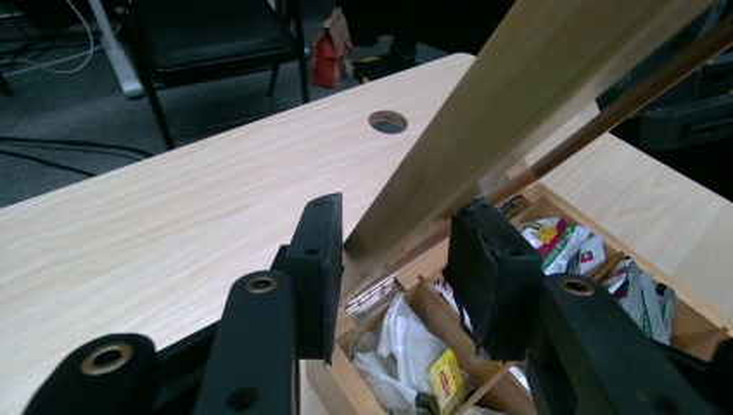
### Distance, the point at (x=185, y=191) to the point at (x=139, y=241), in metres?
It comes to 0.065 metres.

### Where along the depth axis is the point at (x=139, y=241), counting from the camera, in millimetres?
323 millimetres or so.

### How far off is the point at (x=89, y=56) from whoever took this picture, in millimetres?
Around 1637 millimetres.

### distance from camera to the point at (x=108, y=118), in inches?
It's roughly 54.5 inches from the lens.

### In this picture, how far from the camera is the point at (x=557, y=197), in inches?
Close to 11.9 inches.

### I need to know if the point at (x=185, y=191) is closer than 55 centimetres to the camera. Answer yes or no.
Yes

